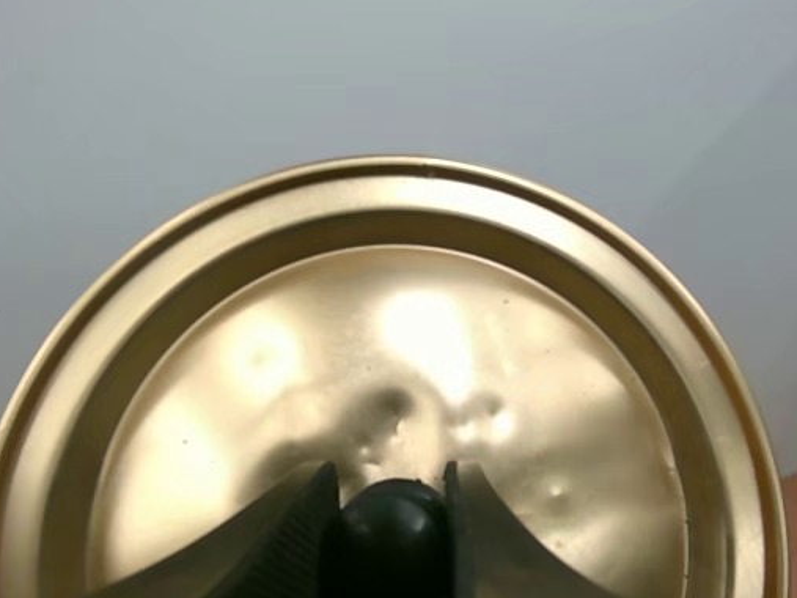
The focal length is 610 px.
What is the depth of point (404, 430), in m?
0.147
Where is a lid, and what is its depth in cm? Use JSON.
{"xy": [381, 318], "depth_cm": 15.3}
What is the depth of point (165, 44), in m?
0.368
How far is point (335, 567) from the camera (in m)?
0.115
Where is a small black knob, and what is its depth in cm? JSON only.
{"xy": [389, 540], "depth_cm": 11.3}
